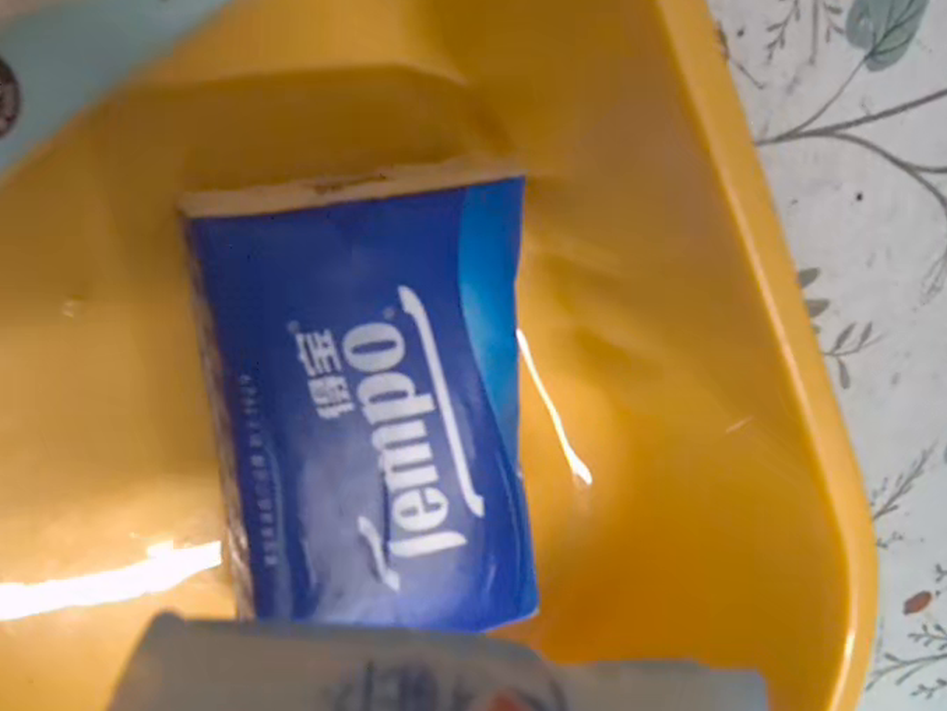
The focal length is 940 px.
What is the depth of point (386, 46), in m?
0.154
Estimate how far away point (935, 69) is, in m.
0.194
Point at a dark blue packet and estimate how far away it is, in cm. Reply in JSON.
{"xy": [355, 277], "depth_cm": 13.5}
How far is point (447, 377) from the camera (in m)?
0.141
